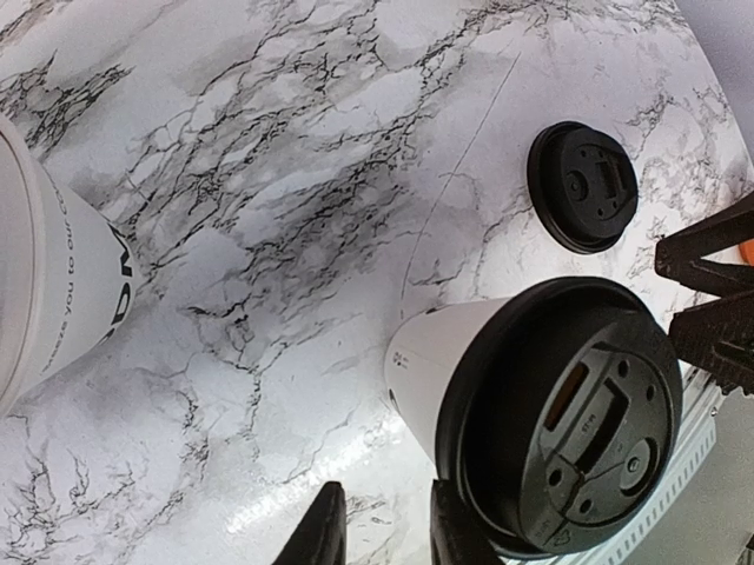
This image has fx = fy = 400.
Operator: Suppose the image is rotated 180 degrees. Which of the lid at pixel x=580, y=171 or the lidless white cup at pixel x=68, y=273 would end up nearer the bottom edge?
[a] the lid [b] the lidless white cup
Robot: a
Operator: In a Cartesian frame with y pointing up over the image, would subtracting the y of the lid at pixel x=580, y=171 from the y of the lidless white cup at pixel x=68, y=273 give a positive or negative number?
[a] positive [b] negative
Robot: b
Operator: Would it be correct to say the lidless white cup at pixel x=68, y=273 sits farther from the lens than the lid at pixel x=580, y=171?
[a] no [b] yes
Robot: a
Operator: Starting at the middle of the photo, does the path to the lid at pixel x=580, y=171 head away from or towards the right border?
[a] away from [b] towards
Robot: b
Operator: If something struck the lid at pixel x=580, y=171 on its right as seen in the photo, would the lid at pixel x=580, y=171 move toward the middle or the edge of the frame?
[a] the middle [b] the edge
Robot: a
